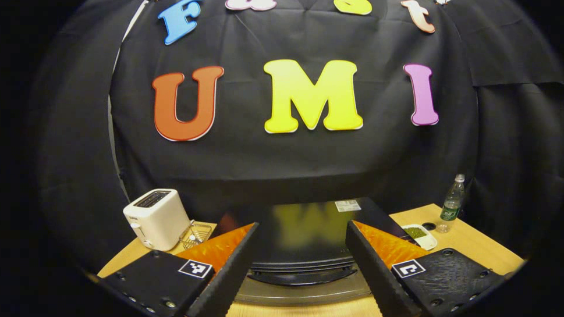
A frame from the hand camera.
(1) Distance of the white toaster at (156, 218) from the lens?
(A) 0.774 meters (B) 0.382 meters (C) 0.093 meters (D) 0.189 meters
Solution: (B)
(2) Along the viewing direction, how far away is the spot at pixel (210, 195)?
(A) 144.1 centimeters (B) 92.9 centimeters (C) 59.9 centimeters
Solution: (C)
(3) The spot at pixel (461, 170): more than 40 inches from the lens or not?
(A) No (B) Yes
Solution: (A)
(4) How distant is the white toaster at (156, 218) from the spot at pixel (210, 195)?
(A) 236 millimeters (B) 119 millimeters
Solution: (A)
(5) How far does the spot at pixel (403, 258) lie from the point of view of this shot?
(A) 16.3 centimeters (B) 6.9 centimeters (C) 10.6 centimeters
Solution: (B)
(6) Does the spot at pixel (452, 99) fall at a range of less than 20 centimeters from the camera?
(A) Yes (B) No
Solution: (B)
